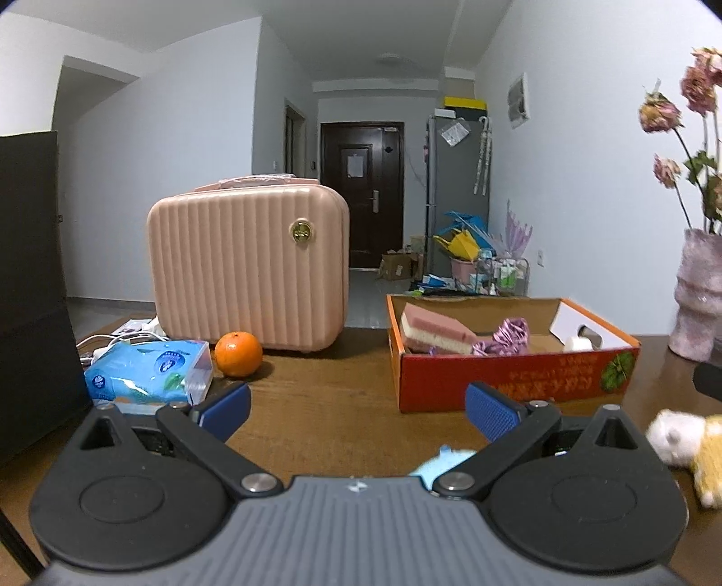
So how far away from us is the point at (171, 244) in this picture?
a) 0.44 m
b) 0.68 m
a
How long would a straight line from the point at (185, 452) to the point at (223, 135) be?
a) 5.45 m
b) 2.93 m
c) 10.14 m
b
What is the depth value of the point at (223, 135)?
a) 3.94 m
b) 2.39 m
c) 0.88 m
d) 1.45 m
b
